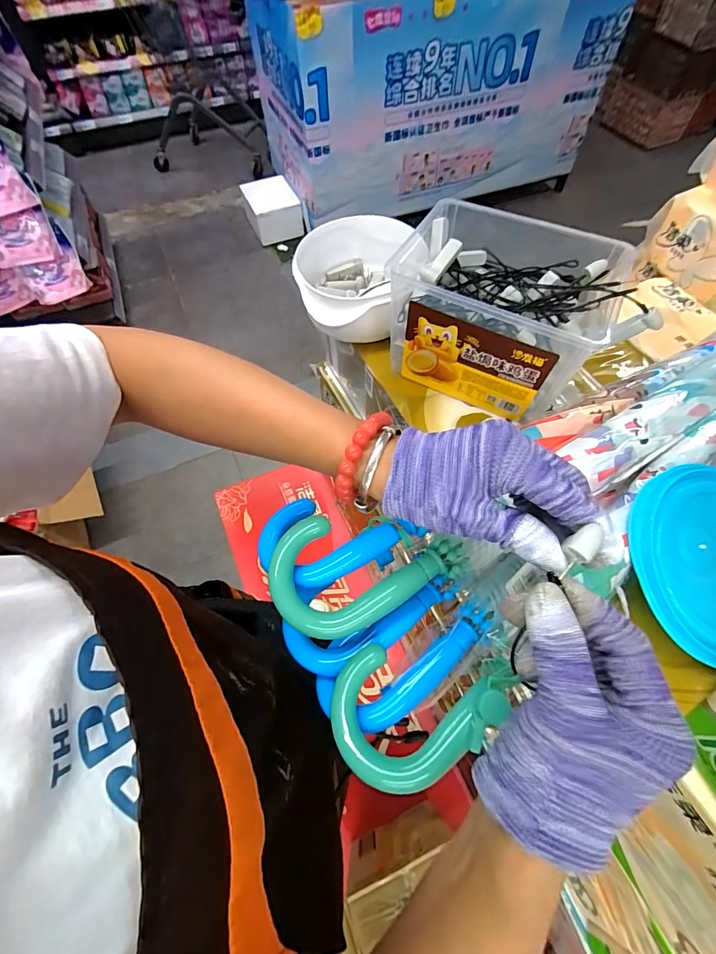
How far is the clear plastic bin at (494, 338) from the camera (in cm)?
41.3
